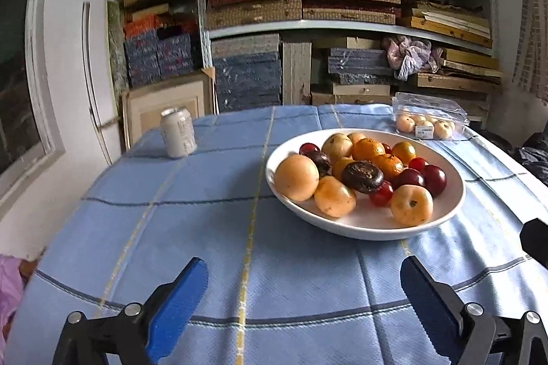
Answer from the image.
Question: How wide should I open the fingers to get around the dark brown fruit?
Answer: For the dark brown fruit, the width is 1.7 in.

Question: Give me the range from the camera to the white bowl.
Answer: The distance from the camera to the white bowl comes out to 9.7 in.

Question: Which is farther out, the drink can or the dark brown fruit?
Answer: For the drink can versus the dark brown fruit, the deeper object is the drink can.

